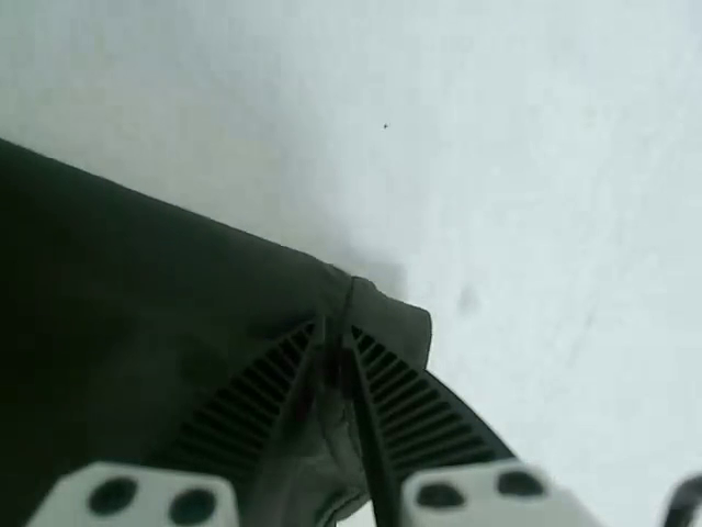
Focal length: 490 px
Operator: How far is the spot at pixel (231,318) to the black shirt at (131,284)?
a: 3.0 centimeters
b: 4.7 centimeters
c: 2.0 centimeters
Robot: a
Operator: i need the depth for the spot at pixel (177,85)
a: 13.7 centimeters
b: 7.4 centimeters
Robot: a
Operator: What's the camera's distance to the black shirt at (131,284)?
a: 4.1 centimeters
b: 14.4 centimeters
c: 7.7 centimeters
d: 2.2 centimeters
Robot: b
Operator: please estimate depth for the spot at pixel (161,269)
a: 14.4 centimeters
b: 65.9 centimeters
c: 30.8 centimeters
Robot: a
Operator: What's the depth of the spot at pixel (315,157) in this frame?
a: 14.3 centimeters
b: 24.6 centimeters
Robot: a
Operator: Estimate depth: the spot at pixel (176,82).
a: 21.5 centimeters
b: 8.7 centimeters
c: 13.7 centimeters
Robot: c
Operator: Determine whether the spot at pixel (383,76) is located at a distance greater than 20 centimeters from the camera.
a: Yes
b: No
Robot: b
